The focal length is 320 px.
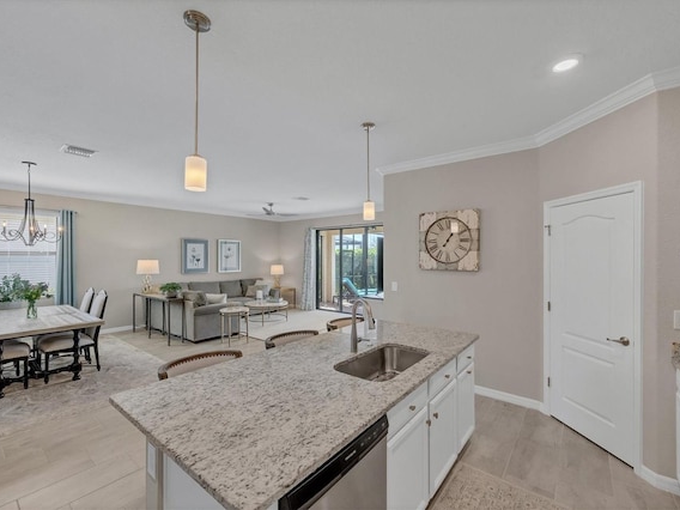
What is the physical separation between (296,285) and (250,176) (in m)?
5.17

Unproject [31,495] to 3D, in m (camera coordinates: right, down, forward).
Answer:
(-1.95, 1.52, 2.02)

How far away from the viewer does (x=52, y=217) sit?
5.63m

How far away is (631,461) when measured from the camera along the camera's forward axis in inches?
89.2

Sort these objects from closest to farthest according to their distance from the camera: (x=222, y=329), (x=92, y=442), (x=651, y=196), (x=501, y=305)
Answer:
(x=651, y=196)
(x=92, y=442)
(x=501, y=305)
(x=222, y=329)

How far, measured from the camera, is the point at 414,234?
3.88m

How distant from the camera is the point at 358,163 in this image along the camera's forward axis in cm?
406

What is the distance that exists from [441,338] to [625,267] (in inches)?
55.2

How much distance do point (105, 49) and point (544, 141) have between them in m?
3.49

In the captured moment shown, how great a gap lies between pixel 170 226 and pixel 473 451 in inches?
282

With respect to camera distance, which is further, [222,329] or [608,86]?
[222,329]

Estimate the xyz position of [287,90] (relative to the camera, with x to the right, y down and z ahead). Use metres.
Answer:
(-0.37, -1.16, 2.26)

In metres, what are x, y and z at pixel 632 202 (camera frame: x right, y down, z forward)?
(2.05, -0.36, 2.25)

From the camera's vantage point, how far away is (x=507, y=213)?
3.27 meters

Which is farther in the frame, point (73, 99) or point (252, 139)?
point (252, 139)

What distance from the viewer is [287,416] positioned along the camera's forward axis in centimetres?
126

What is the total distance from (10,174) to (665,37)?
273 inches

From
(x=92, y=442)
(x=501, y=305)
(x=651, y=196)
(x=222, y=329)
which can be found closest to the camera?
(x=651, y=196)

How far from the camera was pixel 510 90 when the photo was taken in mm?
2263

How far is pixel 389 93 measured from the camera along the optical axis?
2306 millimetres

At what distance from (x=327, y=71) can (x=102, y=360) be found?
4.98m

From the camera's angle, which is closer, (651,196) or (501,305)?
(651,196)

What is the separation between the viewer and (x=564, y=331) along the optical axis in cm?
284
